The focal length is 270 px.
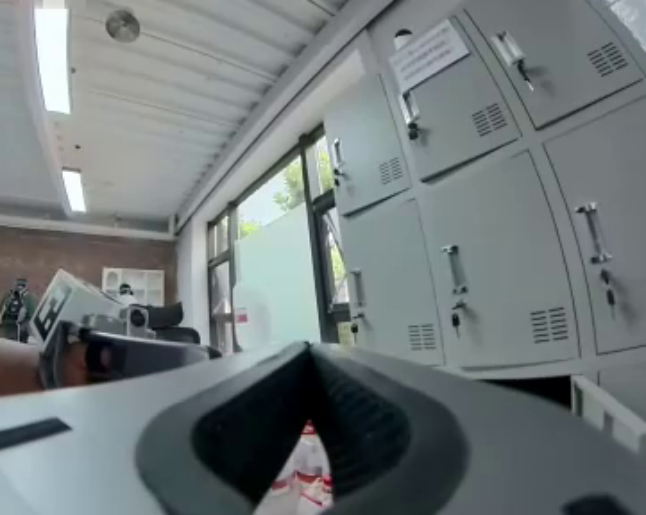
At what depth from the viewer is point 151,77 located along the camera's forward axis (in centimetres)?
156.7

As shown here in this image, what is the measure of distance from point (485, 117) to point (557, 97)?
0.531 ft

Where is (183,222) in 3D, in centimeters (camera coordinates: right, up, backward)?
(-230.0, 52.9, -412.0)

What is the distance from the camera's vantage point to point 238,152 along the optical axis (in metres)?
2.523

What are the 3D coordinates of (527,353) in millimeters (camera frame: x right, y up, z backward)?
(406, -204, -466)

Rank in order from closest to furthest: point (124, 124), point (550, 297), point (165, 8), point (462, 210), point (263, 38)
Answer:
point (550, 297) → point (462, 210) → point (165, 8) → point (263, 38) → point (124, 124)

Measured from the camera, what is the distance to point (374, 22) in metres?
1.267

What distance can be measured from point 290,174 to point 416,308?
83.88 inches

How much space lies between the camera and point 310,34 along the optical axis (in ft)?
4.898

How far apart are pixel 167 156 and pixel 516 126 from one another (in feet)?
10.493

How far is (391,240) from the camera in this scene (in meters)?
0.722

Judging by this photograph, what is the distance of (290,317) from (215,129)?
1955mm

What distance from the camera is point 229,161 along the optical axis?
2668mm

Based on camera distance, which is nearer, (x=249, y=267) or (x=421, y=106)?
(x=421, y=106)

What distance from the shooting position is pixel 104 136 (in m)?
2.051

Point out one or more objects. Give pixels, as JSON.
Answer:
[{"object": "open door", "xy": [621, 424]}]

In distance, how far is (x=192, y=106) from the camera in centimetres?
198.4

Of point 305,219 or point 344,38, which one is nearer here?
point 344,38
